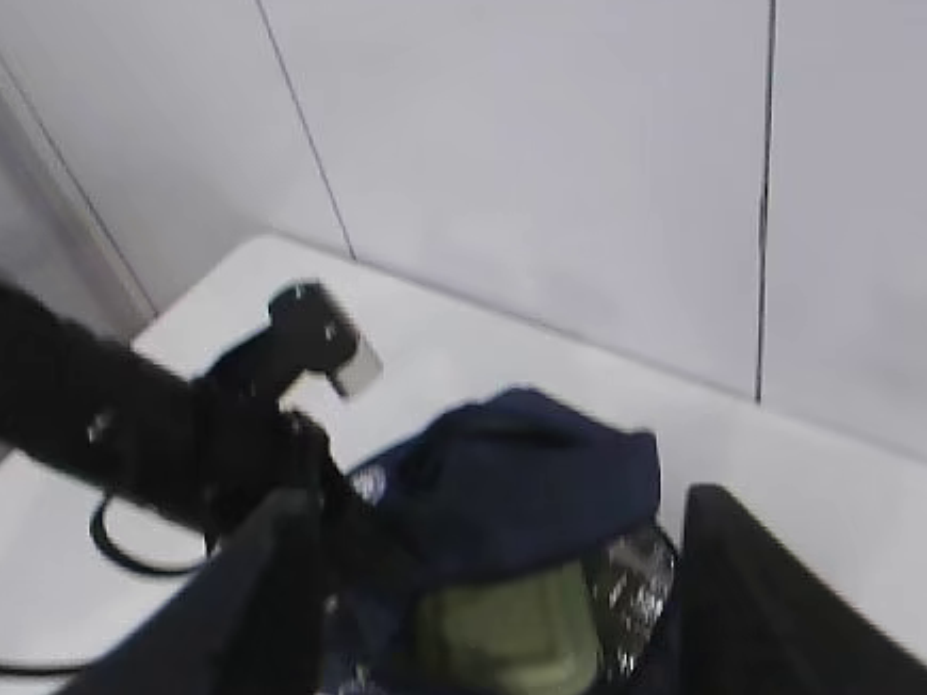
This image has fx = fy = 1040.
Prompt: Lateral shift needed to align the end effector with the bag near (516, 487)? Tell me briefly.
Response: Estimate: 0.7 inches right.

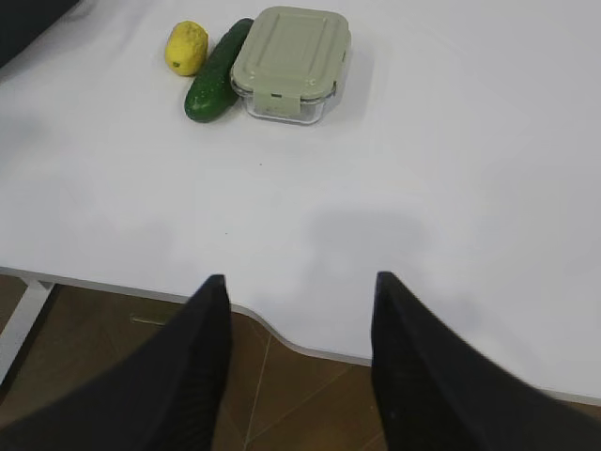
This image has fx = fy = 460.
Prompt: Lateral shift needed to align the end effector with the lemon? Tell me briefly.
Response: Estimate: 4.4 inches left.

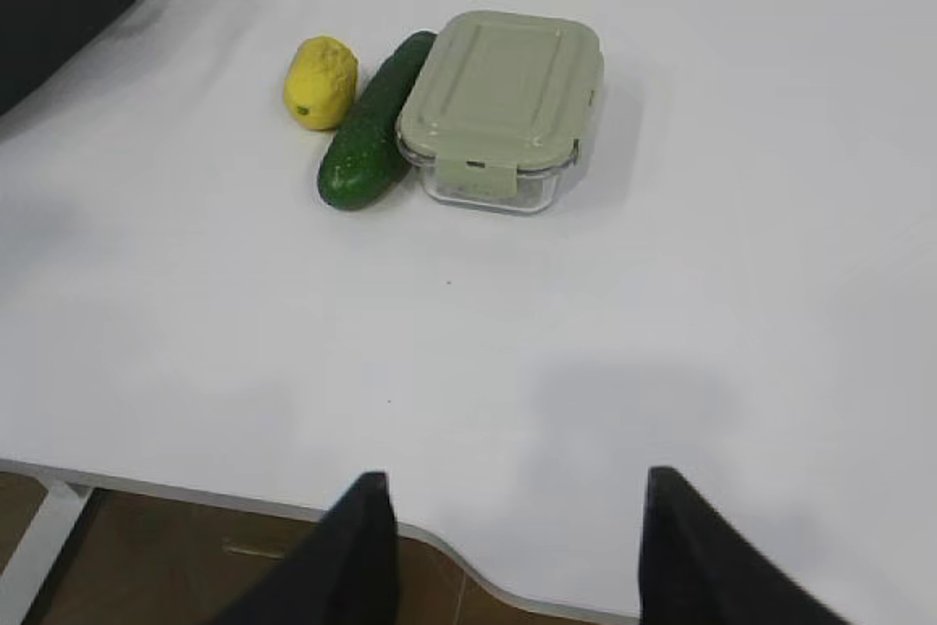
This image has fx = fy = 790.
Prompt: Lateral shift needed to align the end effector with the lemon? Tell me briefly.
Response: Estimate: 4.4 inches left.

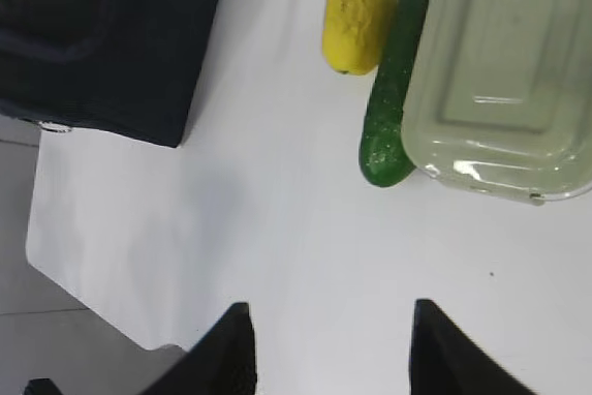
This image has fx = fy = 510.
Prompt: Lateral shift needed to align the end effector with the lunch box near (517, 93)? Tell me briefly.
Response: Estimate: 3.3 inches right.

